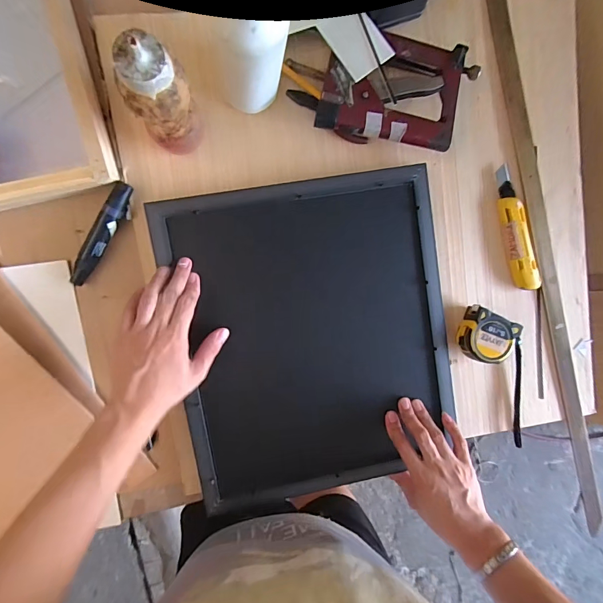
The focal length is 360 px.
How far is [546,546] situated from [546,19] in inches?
70.84

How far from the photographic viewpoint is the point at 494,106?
1.562 ft

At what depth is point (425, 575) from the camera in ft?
4.661

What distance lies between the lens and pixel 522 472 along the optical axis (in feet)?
4.559

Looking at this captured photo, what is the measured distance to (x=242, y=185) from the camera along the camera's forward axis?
458mm

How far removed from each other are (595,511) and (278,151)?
2.285ft

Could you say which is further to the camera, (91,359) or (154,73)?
(91,359)

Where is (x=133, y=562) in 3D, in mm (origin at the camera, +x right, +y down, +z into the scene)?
(-582, 904, 1258)

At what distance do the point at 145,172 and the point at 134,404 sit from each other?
26.8 centimetres

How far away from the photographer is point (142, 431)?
1.216 feet

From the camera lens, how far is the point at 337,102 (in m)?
0.419

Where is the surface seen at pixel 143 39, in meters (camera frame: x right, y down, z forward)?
(-0.120, -0.199, 0.276)

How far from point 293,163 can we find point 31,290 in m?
0.352

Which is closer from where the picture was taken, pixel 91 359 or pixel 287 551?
pixel 287 551

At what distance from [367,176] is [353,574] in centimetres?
43.7

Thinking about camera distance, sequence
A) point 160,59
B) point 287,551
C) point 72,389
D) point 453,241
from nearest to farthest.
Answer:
1. point 160,59
2. point 287,551
3. point 72,389
4. point 453,241

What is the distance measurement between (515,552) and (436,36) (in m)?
0.614

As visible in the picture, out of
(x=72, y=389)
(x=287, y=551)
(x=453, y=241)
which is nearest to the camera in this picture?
(x=287, y=551)

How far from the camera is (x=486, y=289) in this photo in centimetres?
50.0

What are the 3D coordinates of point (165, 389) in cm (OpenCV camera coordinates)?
(-14.3, 9.3, 38.3)

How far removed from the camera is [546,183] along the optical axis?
1.616 feet

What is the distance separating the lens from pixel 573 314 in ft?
1.681

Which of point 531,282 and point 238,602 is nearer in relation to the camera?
point 238,602
